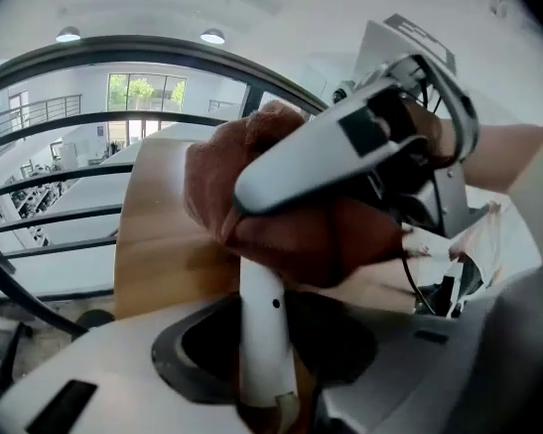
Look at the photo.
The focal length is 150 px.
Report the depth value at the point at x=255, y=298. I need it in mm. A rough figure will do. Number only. 75
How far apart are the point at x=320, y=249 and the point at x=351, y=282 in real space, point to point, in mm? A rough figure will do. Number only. 129
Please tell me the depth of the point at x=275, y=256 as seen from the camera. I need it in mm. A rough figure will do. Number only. 89
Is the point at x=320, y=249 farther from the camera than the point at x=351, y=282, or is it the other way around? point at x=351, y=282
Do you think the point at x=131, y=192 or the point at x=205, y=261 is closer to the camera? point at x=205, y=261
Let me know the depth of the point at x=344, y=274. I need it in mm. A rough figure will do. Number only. 87
